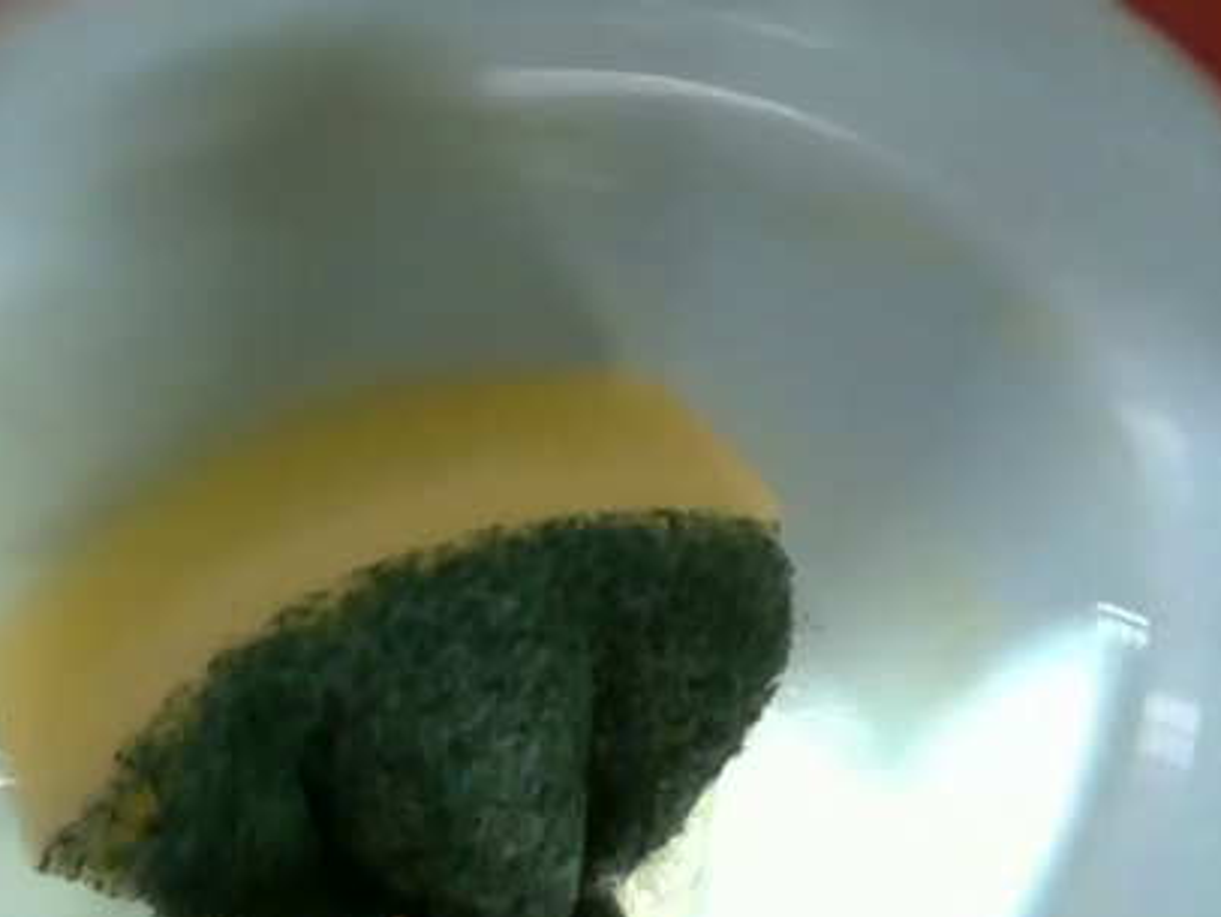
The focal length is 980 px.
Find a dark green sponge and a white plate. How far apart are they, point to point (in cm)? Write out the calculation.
Dark green sponge: at (437, 756), depth ≈ 7.4 cm
White plate: at (912, 214), depth ≈ 9.1 cm
Offset across the image ≈ 6.3 cm
Depth offset = 9.1 - 7.4 = 1.7 cm
Distance = √(offset across the image² + depth offset²) = √(6.3² + 1.7²) = 6.5 cm
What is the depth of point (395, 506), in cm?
7.9
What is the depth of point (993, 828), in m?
0.126
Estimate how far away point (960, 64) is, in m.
0.088
